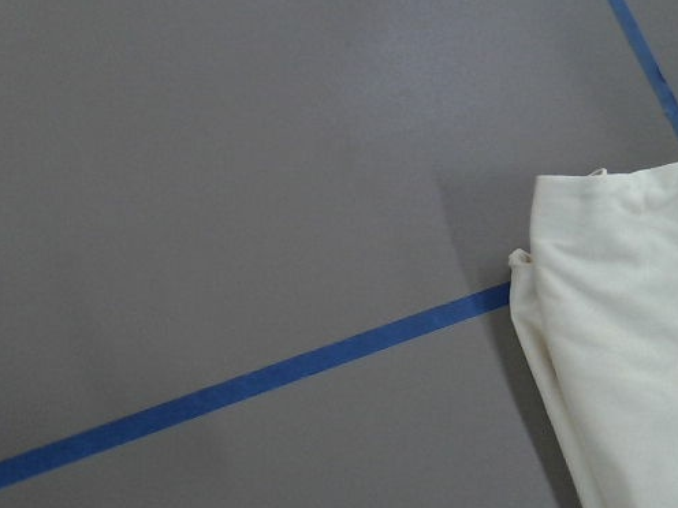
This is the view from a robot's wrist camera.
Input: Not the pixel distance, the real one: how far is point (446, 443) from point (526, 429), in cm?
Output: About 3.8 cm apart.
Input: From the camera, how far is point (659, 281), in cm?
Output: Around 30.3 cm.
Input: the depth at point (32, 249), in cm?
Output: Somewhere near 27.2 cm.
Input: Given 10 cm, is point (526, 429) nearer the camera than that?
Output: No
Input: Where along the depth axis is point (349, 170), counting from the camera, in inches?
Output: 11.8 in.
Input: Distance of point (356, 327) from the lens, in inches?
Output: 11.1 in.
